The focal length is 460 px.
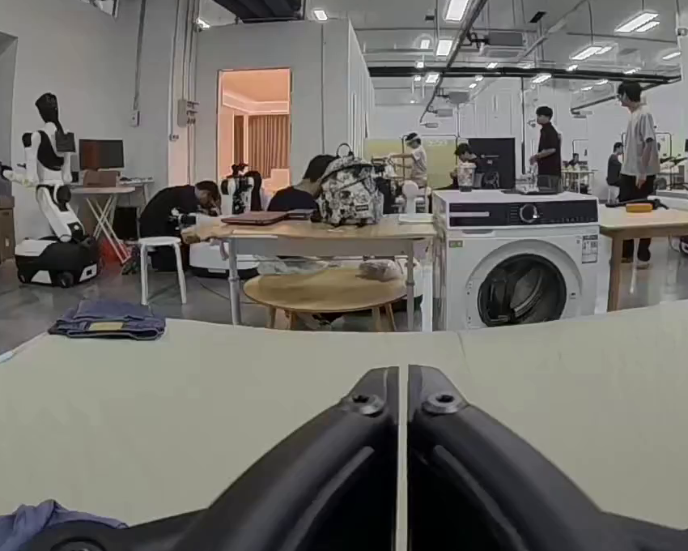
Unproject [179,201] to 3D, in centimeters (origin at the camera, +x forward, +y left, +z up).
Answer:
(385.2, 144.5, 59.4)

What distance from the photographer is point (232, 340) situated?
1.10 m

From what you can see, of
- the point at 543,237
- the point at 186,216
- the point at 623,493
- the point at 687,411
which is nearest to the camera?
the point at 623,493

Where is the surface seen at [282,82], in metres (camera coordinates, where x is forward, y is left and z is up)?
(6.308, 0.946, 2.785)

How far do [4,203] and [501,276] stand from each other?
4.68 metres

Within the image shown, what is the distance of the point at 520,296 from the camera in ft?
5.51

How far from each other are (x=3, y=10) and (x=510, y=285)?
5234 millimetres

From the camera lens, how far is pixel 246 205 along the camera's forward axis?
12.886 ft

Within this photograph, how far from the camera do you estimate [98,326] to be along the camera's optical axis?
3.358ft

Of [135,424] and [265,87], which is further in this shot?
[265,87]

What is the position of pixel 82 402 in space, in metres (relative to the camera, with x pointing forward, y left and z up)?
(0.740, 0.464, -0.246)

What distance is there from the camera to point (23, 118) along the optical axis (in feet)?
13.28

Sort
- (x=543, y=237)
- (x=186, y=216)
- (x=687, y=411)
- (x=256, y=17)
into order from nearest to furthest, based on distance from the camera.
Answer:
1. (x=687, y=411)
2. (x=543, y=237)
3. (x=186, y=216)
4. (x=256, y=17)

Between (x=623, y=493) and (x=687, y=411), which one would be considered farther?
(x=687, y=411)

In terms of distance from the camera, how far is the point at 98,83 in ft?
16.93

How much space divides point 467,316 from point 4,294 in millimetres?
3383

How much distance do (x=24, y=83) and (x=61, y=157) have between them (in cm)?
169.2

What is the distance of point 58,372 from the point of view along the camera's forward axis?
0.83m

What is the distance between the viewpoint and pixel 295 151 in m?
6.42

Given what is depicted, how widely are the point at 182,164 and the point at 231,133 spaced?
906 mm

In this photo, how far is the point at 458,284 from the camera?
164.7 cm

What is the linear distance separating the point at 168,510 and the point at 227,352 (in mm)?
528

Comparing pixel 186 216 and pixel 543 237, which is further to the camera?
pixel 186 216
